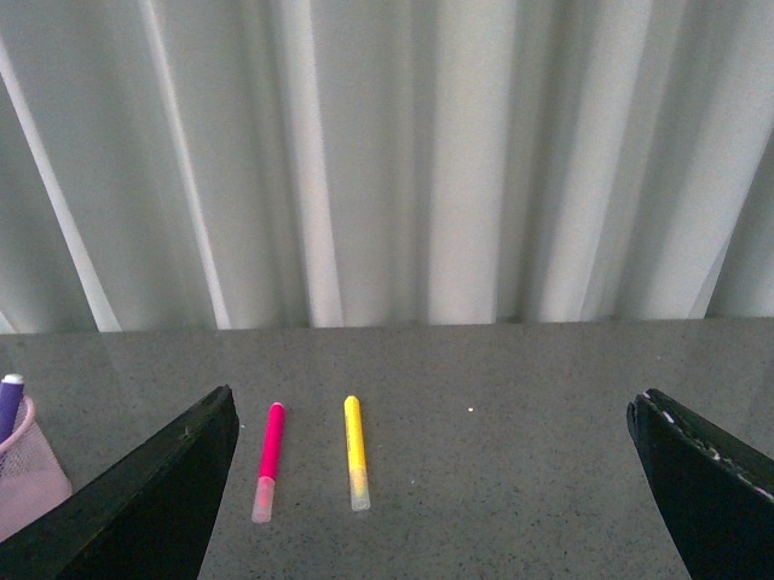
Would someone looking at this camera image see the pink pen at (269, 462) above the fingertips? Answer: no
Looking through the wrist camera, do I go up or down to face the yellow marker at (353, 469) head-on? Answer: down
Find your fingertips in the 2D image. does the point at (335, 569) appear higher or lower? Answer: lower
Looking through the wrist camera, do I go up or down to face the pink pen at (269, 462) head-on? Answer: down
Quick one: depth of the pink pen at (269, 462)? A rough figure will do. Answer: 18 in
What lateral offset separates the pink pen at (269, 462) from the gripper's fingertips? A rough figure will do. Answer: left by 5 in
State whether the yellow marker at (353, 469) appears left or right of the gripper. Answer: left
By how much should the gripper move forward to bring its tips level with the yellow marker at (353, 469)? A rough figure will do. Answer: 9 in
